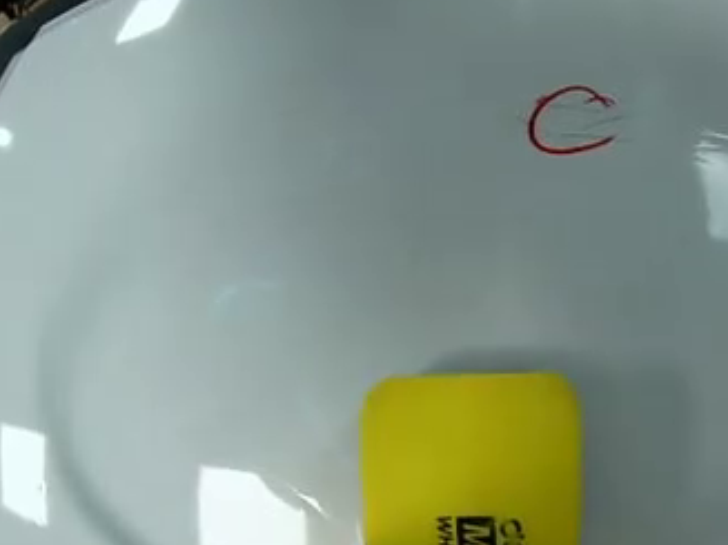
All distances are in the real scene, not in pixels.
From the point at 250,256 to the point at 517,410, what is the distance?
0.324ft

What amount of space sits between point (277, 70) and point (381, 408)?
0.147 meters

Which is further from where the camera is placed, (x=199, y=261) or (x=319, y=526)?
(x=199, y=261)

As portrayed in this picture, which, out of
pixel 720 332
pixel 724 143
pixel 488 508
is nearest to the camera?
pixel 488 508

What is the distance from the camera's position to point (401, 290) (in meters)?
0.137

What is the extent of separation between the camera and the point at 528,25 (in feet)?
0.541

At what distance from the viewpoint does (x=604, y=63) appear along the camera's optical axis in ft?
0.500

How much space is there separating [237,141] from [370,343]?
3.73 inches

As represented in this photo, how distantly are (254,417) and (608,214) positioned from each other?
12.5 cm

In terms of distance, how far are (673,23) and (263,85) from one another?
0.577 feet

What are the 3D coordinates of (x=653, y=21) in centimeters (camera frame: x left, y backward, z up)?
(-11.5, -15.8, 12.0)

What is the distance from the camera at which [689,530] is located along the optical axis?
0.095 meters

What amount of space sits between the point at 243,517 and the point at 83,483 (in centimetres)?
7.2

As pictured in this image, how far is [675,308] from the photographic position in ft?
0.386

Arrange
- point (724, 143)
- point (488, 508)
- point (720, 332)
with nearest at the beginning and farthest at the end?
1. point (488, 508)
2. point (720, 332)
3. point (724, 143)

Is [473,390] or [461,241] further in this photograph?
[461,241]

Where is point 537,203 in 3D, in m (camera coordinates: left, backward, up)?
(-0.052, -0.137, 0.023)

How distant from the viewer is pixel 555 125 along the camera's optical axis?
146 mm

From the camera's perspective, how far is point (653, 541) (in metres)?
0.096

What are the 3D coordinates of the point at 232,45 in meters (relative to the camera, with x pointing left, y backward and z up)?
(0.064, -0.193, 0.105)

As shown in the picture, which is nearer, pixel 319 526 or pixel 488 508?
pixel 488 508

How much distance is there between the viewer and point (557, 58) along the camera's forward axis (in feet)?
0.513

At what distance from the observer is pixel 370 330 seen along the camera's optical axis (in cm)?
13.5
